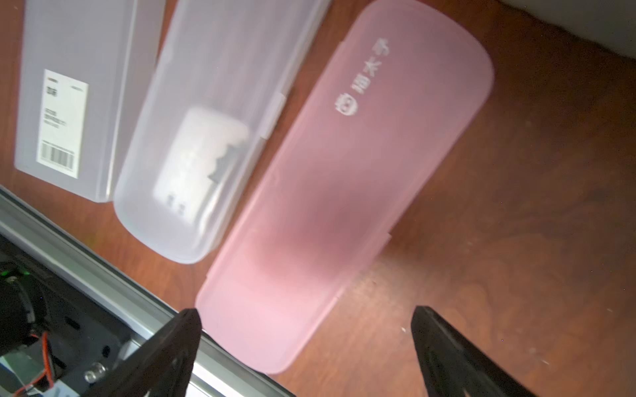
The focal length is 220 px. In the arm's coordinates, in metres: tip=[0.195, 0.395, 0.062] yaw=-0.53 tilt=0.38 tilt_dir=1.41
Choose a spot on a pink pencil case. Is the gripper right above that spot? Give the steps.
Pink pencil case: pixel (344, 193)
Going straight down, the gripper lands at: (324, 271)
Gap right in the image ~ 0.011 m
Gap up in the image ~ 0.048 m
Image right, in the arm's axes = (cos(yaw), sin(yaw)) = (cos(-0.53), sin(-0.53)) = (0.863, -0.506)
Image up, in the arm's axes = (-sin(yaw), cos(yaw)) = (0.506, 0.863)
Move = gap right * image right + gap up * image up = 0.011 * (0.863, -0.506) + 0.048 * (0.506, 0.863) = (0.034, 0.036) m
Goal = tip + move = (0.195, 0.395) + (0.034, 0.036) = (0.229, 0.431) m
Distance to move = sqrt(0.034**2 + 0.036**2) = 0.050 m
Lined up (within 0.02 m)? 0.050 >= 0.02, so no
